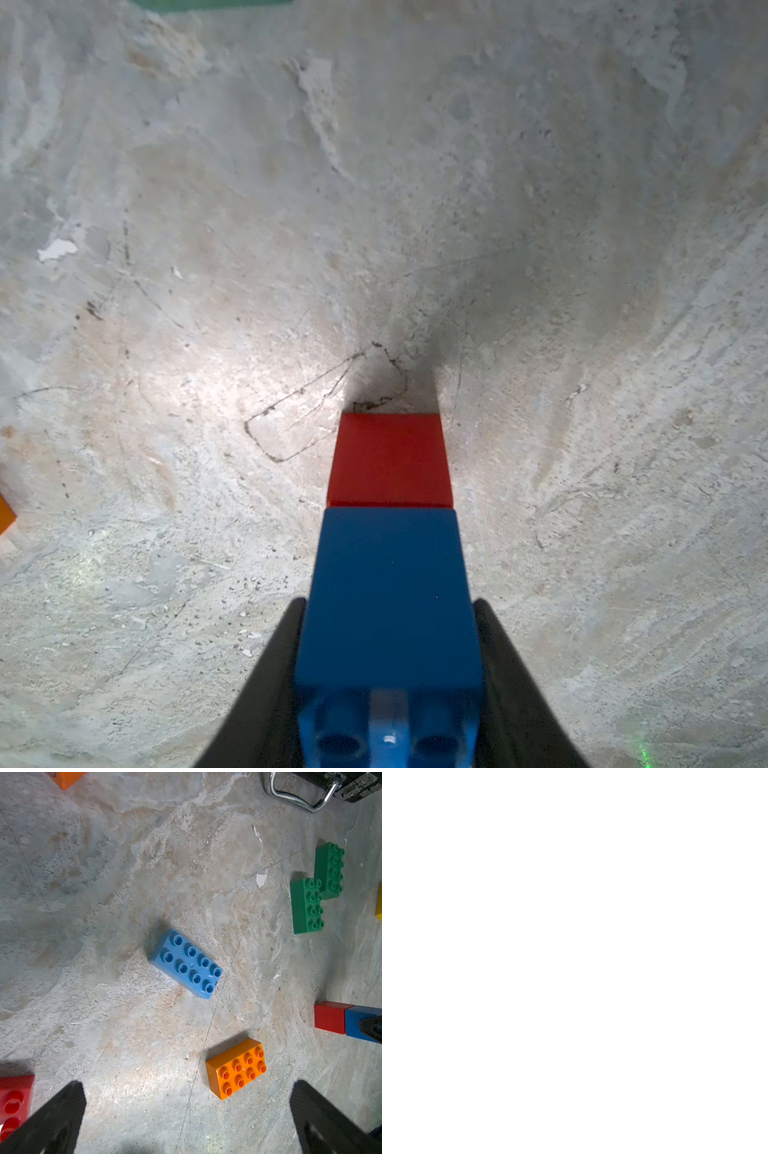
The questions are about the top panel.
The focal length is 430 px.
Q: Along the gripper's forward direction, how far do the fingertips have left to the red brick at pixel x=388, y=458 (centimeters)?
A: 3.5 centimeters more.
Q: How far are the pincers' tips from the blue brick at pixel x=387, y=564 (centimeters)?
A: I'd put it at 1.6 centimeters.
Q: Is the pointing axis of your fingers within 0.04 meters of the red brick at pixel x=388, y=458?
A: Yes
